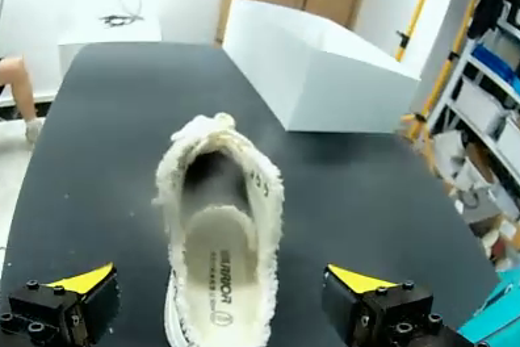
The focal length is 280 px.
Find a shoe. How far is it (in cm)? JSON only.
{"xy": [219, 242], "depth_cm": 21.2}
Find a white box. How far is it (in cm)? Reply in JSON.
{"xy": [328, 59], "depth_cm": 35.1}
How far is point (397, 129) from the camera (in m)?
0.526
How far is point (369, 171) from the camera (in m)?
0.400
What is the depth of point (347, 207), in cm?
33.2
